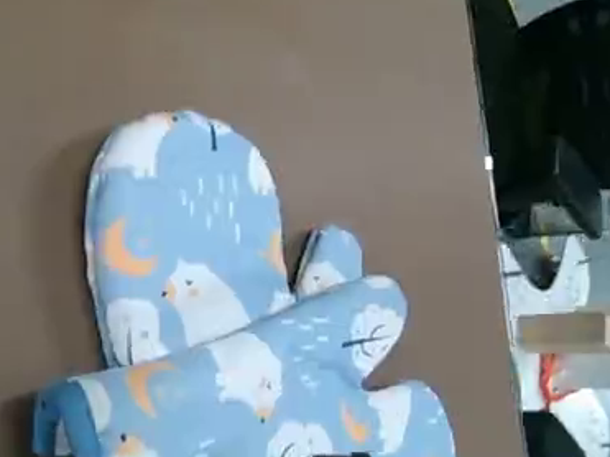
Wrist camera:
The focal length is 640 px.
Which one is closer to the lens, the surface at (318, 74) or the surface at (53, 43), in this image? Answer in JSON. -> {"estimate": "surface at (53, 43)"}
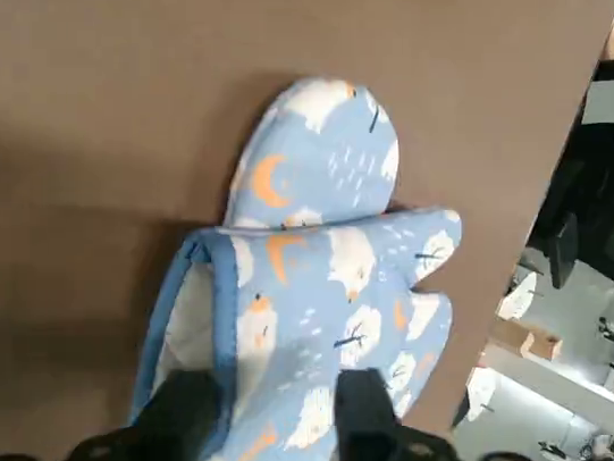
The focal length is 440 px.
Which one is closer to the lens, the surface at (487, 426) or the surface at (146, 100), in this image? Answer in JSON. -> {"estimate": "surface at (146, 100)"}
